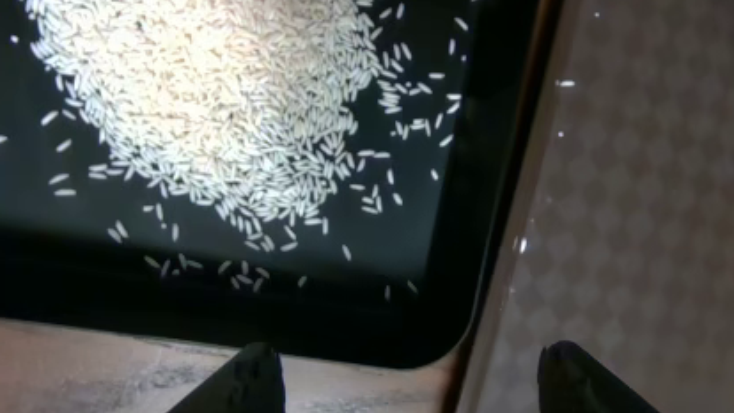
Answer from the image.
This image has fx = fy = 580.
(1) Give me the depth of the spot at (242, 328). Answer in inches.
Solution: 8.6 in.
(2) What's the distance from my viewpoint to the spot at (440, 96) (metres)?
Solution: 0.241 m.
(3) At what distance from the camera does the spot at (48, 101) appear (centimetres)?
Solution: 22.2 cm.
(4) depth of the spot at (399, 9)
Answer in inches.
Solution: 9.2 in.
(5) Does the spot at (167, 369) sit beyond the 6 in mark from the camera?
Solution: Yes.
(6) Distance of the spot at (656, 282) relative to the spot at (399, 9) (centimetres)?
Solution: 17.4 cm.
